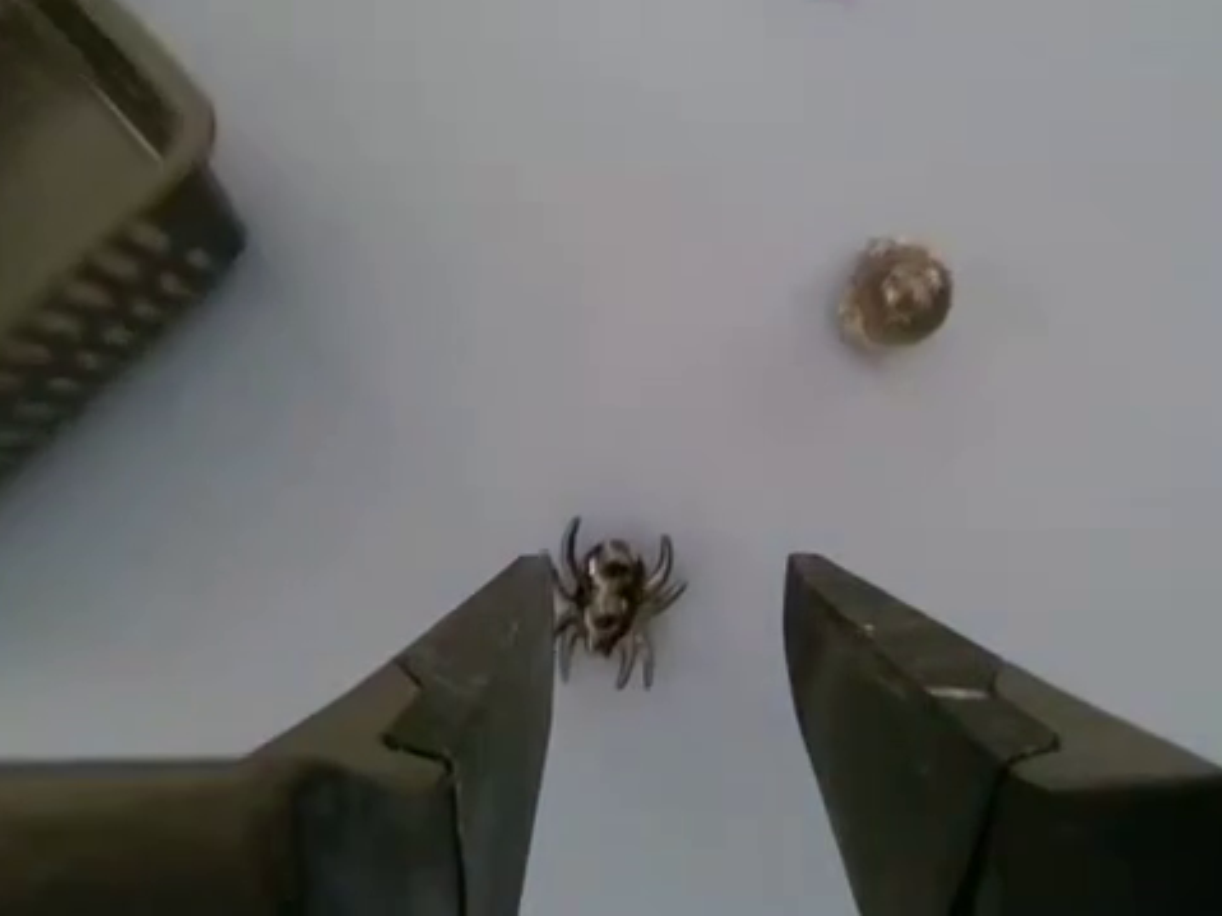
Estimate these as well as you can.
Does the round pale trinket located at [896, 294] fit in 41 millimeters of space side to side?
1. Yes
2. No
1
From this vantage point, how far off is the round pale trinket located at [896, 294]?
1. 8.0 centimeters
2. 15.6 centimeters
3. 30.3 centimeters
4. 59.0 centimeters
2
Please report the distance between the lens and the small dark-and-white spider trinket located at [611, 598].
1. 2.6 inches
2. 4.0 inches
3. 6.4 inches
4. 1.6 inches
3
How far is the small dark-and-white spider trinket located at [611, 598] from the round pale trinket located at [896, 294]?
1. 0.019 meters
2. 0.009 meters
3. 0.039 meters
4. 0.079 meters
4
